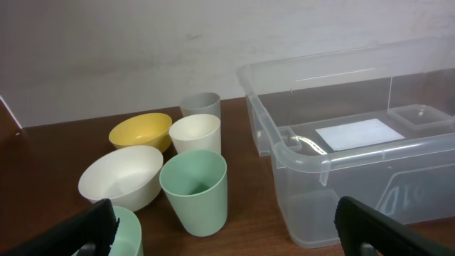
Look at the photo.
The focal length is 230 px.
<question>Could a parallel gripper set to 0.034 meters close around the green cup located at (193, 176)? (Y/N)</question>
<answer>N</answer>
